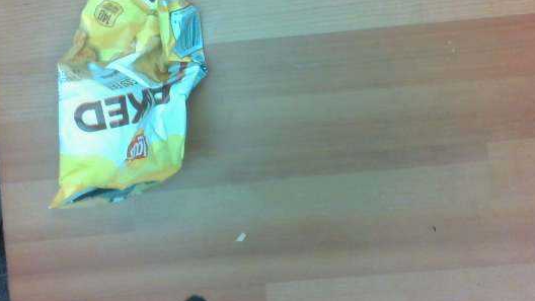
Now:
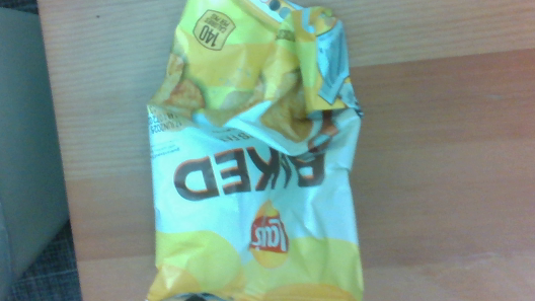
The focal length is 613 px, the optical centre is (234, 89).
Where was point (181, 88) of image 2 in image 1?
[83, 51]
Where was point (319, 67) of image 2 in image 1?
[173, 31]
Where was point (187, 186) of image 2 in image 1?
[84, 121]
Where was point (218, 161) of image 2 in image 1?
[105, 100]
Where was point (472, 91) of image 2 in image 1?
[284, 62]
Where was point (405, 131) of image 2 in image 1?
[240, 89]
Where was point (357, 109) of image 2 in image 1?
[201, 64]
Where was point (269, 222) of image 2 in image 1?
[137, 139]
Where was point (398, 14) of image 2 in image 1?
[236, 8]
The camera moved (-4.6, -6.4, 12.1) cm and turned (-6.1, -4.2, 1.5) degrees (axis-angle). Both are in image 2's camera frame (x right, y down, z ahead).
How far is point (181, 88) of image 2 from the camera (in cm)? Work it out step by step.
In image 1: (83, 51)
Lens distortion: small
With the camera's turn undone = (83, 51) rotated by (6.1, 4.2, -1.5) degrees = (127, -11)
Parallax in y = -11 - 88 = -99 px
Pixels from centre = -11 - 89 = -100 px
Depth = (focal length * move down - pixels from centre * move ahead) / parallax = (613 * (-6.4) - (-100) * 12.1) / (-99) = (-3923.2 - (-1210)) / (-99) = -2713.2 / (-99) = 27.4 cm
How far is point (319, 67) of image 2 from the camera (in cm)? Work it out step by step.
In image 1: (173, 31)
Lens distortion: small
With the camera's turn undone = (173, 31) rotated by (6.1, 4.2, -1.5) degrees = (215, -34)
Parallax in x = 215 - 319 = -104 px
Pixels from centre = 215 - 234 = -19 px
Depth = (focal length * move right - pixels from centre * move ahead) / parallax = (613 * (-4.6) - (-19) * 12.1) / (-104) = (-2819.8 - (-229.9)) / (-104) = -2589.9 / (-104) = 24.9 cm
